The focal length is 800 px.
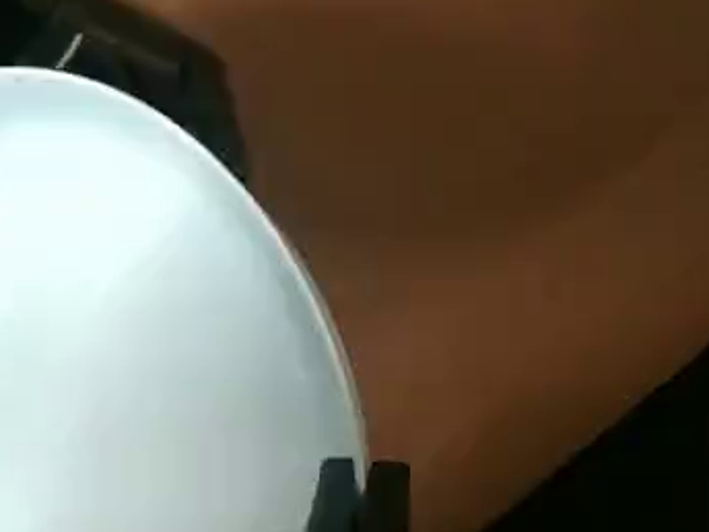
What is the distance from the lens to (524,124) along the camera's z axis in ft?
1.263

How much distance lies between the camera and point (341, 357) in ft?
0.489

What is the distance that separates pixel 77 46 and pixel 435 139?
0.554 feet

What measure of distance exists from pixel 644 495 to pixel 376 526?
52.7cm

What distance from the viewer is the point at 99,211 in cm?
17.1

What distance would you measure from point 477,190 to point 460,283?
2.73 inches

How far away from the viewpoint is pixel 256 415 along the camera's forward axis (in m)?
0.165

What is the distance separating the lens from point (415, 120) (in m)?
0.366

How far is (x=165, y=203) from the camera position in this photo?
0.539ft

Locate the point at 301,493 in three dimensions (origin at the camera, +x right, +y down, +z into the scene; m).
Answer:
(-0.010, 0.045, 0.162)

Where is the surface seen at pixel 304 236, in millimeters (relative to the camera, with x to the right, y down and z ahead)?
(-24, -15, 398)

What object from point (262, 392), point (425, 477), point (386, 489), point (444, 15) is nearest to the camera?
point (386, 489)

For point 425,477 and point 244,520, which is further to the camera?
point 425,477

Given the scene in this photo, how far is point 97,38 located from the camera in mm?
276

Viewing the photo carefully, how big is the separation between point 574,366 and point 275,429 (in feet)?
1.405

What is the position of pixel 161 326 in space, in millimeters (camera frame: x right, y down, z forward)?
(-40, 12, 171)

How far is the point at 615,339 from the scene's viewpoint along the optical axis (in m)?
0.545

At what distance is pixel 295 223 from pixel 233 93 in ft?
0.267

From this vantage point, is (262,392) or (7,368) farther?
(7,368)

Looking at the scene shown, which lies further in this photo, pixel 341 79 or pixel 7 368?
pixel 341 79

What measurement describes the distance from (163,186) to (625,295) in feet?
1.350

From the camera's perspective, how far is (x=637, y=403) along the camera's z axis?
0.615 meters

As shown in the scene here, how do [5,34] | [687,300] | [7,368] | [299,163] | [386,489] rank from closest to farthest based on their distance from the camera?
[386,489] < [7,368] < [5,34] < [299,163] < [687,300]
